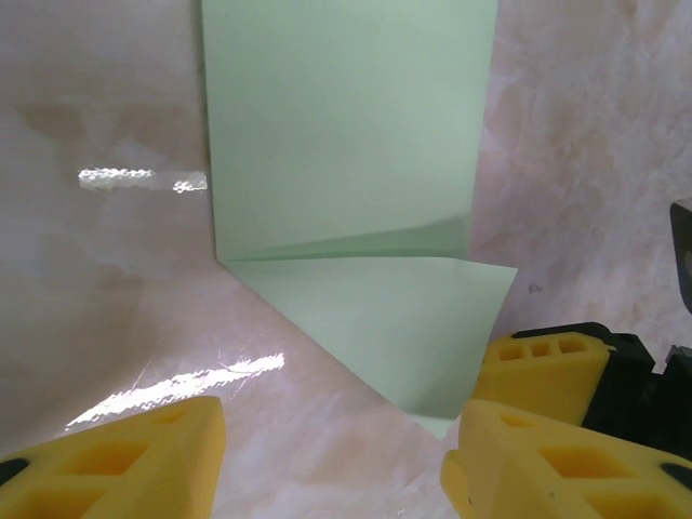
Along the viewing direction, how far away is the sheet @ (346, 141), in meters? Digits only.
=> 0.124
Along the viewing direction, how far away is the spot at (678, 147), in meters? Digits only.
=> 0.305
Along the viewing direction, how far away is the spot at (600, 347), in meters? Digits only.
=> 0.154
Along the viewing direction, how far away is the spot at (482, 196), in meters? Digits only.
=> 0.173
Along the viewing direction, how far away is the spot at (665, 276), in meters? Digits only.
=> 0.352
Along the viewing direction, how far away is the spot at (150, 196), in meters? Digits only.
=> 0.096
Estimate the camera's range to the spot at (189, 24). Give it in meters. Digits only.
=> 0.093
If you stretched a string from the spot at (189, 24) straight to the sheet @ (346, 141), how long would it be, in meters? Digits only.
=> 0.050
